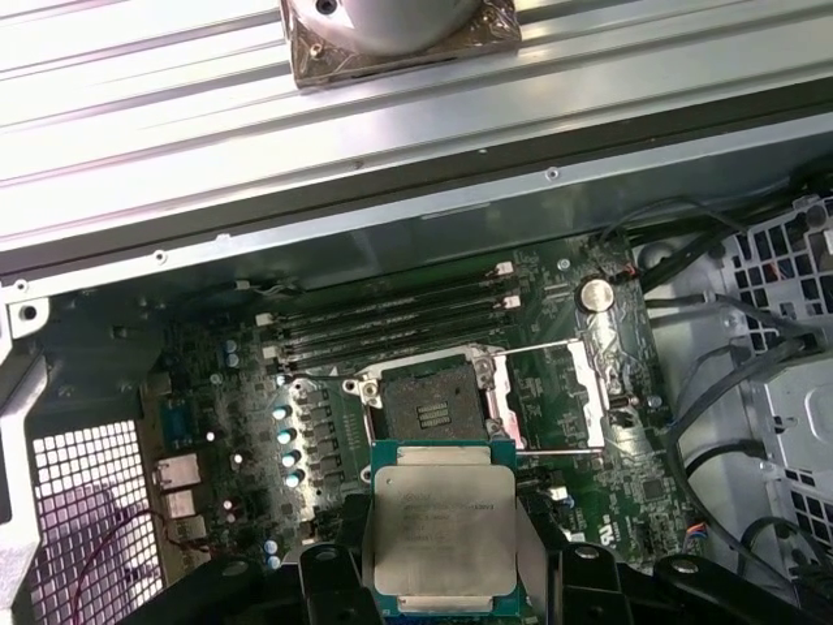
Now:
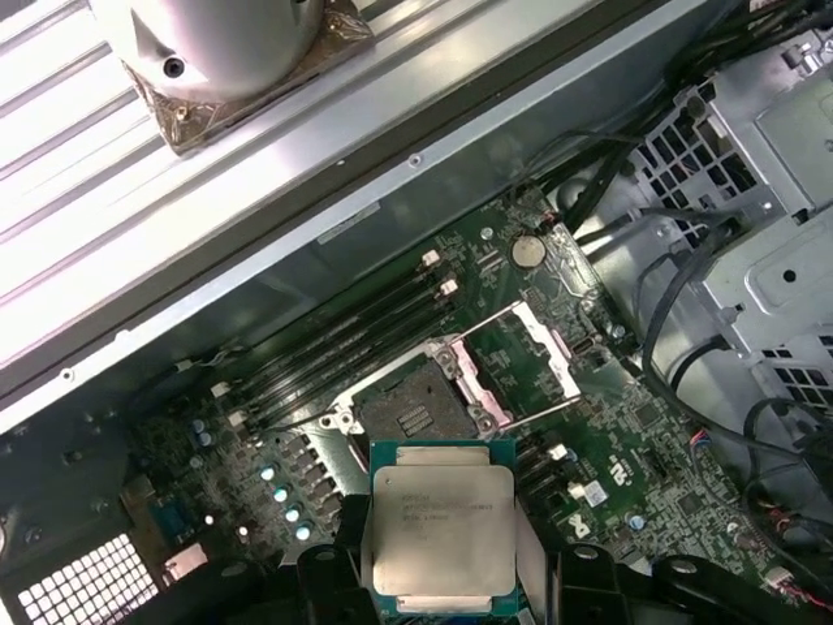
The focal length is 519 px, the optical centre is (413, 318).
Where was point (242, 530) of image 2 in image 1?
[237, 457]
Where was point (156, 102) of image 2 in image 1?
[296, 30]
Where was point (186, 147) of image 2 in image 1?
[308, 83]
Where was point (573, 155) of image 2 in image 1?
[669, 220]
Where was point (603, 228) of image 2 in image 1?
[673, 299]
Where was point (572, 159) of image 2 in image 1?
[667, 223]
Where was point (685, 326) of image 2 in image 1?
[718, 419]
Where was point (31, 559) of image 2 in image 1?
[55, 412]
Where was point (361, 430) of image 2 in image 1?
[379, 405]
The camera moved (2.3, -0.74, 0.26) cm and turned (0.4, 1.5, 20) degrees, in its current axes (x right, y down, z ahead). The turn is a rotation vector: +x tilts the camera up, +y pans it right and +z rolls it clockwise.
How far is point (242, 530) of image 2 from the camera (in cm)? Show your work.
Same point in image 1: (237, 457)
Lens distortion: small
Corrected for the turn = (237, 457) rotated by (-0.4, -1.5, -20) degrees = (281, 517)
Parallax in x = 281 - 242 = 39 px
Pixels from centre = 281 - 413 = -132 px
Depth = (focal length × move right - pixels from centre × move ahead) / parallax = (519 × 2.3 - (-132) × 0.26) / 39 = (1193.7 - (-34.32)) / 39 = 1228.02 / 39 = 31.5 cm
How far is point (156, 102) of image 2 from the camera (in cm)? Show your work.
Same point in image 1: (296, 30)
Lens distortion: small
Corrected for the turn = (296, 30) rotated by (-0.4, -1.5, -20) degrees = (191, 92)
Parallax in x = 191 - 156 = 35 px
Pixels from centre = 191 - 413 = -222 px
Depth = (focal length × move right - pixels from centre × move ahead) / parallax = (519 × 2.3 - (-222) × 0.26) / 35 = (1193.7 - (-57.72)) / 35 = 1251.42 / 35 = 35.8 cm
